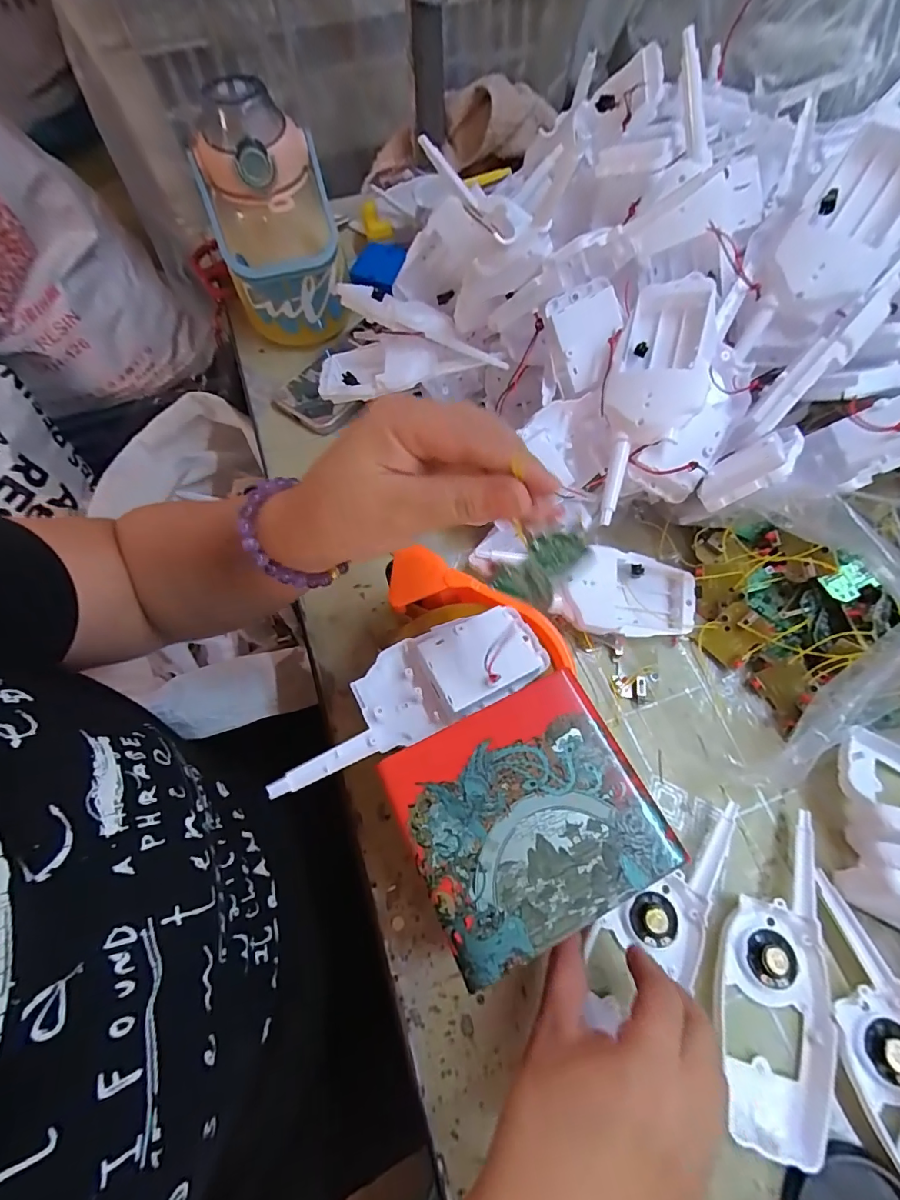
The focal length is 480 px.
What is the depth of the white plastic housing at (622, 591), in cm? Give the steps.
Endpoints: (556, 586), (694, 620)
Real size ≈ 10.6 cm
Size in pixels = √((694 − 556)² + (620 − 586)²) = 142 px
Depth = focal length × real size ÷ size in pixels = 480 × 10.6 ÷ 142 = 35.8 cm
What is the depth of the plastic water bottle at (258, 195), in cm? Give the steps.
Endpoints: (225, 76), (316, 346)
Real size ≈ 25.5 cm
Size in pixels = √((316 − 225)² + (346 − 76)²) = 285 px
Depth = focal length × real size ÷ size in pixels = 480 × 25.5 ÷ 285 = 42.9 cm
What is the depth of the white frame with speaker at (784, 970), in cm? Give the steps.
Endpoints: (800, 811), (814, 1172)
Real size ≈ 20.7 cm
Size in pixels = √((814 − 800)² + (1172 − 811)²) = 361 px
Depth = focal length × real size ÷ size in pixels = 480 × 20.7 ÷ 361 = 27.5 cm
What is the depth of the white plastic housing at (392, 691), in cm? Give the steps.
Endpoints: (267, 787), (540, 644)
Real size ≈ 17.8 cm
Size in pixels = √((540 − 267)² + (787 − 644)²) = 308 px
Depth = focal length × real size ÷ size in pixels = 480 × 17.8 ÷ 308 = 27.7 cm
